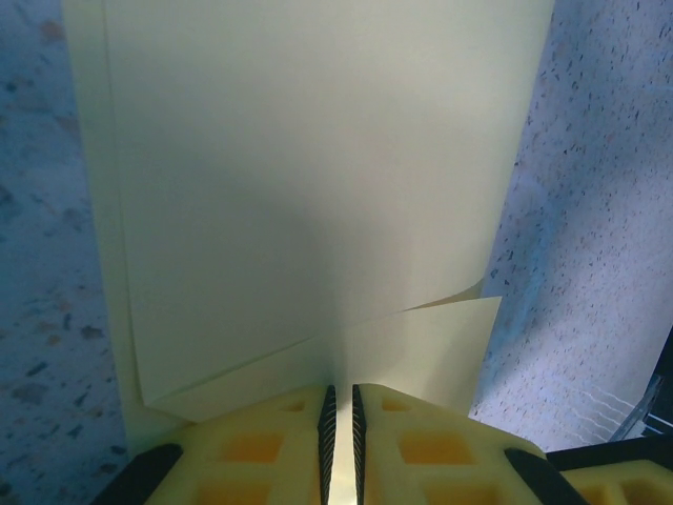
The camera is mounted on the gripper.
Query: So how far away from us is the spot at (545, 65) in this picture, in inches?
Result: ~4.4 in
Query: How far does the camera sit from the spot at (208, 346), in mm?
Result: ~69 mm
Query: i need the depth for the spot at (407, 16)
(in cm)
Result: ~7.5 cm
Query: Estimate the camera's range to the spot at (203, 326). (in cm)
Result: ~6.7 cm
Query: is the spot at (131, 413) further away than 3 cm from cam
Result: Yes
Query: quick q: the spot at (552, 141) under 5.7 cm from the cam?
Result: No
